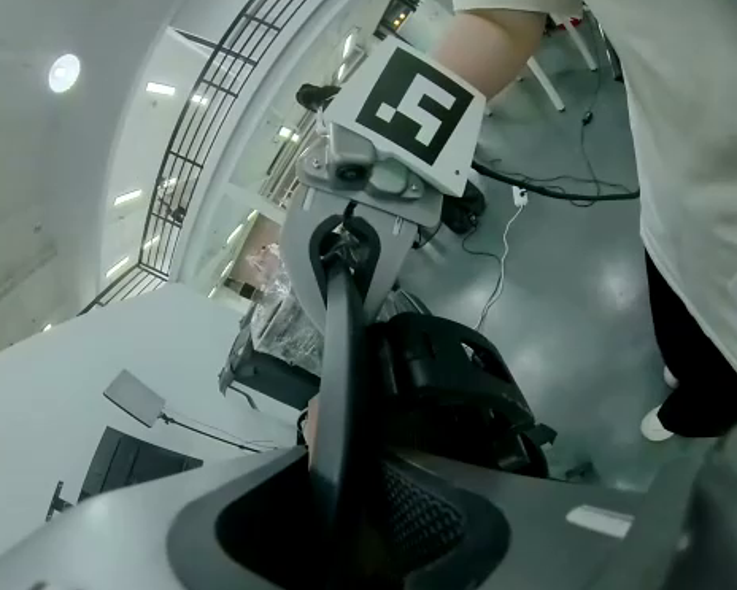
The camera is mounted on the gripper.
Prompt: In this picture, how far from the camera is point (135, 250) in feet? Round it.
Response: around 18 ft

Prompt: How far is point (208, 207) from where the picture was taken in feet? Round it.
Response: around 12 ft

Prompt: depth from camera for point (150, 310)
In feet, please. Round it.
Response: around 6 ft

Prompt: Camera distance of point (208, 336) in feet? Round it.
Response: around 7 ft

Prompt: What's the spatial distance between point (137, 364) and point (208, 207) in feet? Round it.
Response: around 11 ft

